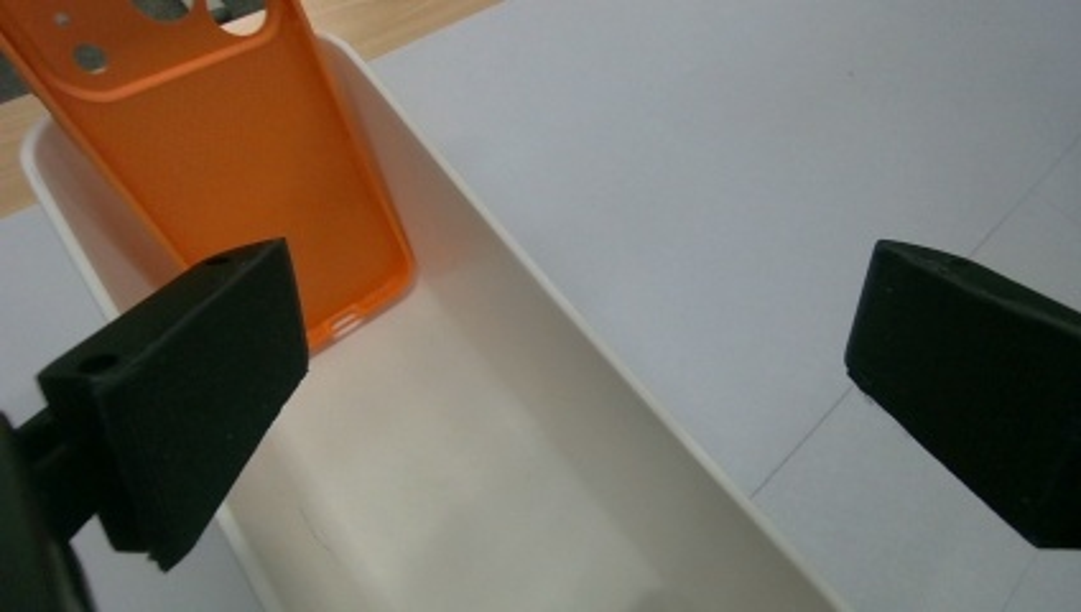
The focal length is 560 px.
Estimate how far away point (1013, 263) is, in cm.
29.7
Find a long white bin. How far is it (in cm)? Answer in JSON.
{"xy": [475, 478], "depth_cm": 21.4}
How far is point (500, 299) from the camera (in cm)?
18.3
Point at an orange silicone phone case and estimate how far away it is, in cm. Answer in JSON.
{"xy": [200, 108], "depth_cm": 17.3}
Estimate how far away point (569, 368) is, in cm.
16.8
